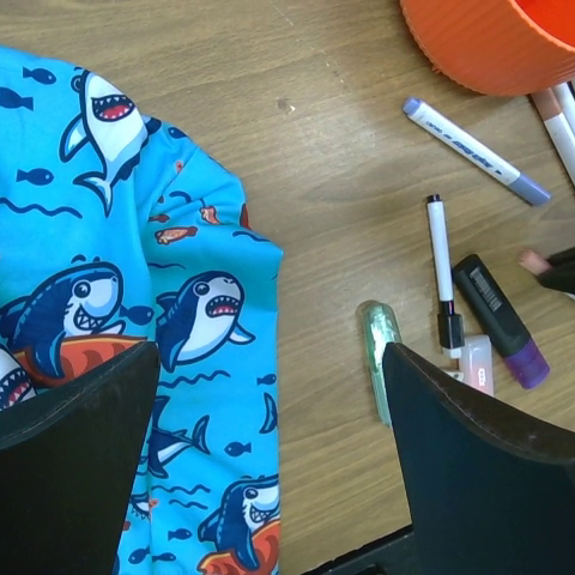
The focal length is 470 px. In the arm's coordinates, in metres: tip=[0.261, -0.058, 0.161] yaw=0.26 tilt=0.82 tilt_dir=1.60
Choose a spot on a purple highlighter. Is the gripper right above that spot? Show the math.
Purple highlighter: at (500, 322)
Going straight down, the gripper lands at: (225, 307)
Error right in the image ~ 0.187 m
Error up in the image ~ -0.017 m
Image right, in the arm's axes = (cos(yaw), sin(yaw)) = (cos(0.26), sin(0.26)) = (0.966, 0.257)
Image up, in the arm's axes = (-sin(yaw), cos(yaw)) = (-0.257, 0.966)
Move = error right * image right + error up * image up = 0.187 * (0.966, 0.257) + (-0.017) * (-0.257, 0.966) = (0.185, 0.032) m
Goal = tip + move = (0.261, -0.058) + (0.185, 0.032) = (0.446, -0.026) m
Length of the move = sqrt(0.185**2 + 0.032**2) = 0.188 m
Lined up (within 0.02 m)? 0.188 >= 0.02, so no
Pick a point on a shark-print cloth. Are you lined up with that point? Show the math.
Shark-print cloth: at (74, 232)
Going straight down, the gripper lands at: (225, 307)
Error right in the image ~ -0.077 m
Error up in the image ~ 0.043 m
Image right, in the arm's axes = (cos(yaw), sin(yaw)) = (cos(0.26), sin(0.26)) = (0.966, 0.257)
Image up, in the arm's axes = (-sin(yaw), cos(yaw)) = (-0.257, 0.966)
Move = error right * image right + error up * image up = -0.077 * (0.966, 0.257) + 0.043 * (-0.257, 0.966) = (-0.085, 0.022) m
Goal = tip + move = (0.261, -0.058) + (-0.085, 0.022) = (0.176, -0.036) m
Length of the move = sqrt((-0.085)**2 + 0.022**2) = 0.088 m
Lined up (within 0.02 m)? 0.088 >= 0.02, so no
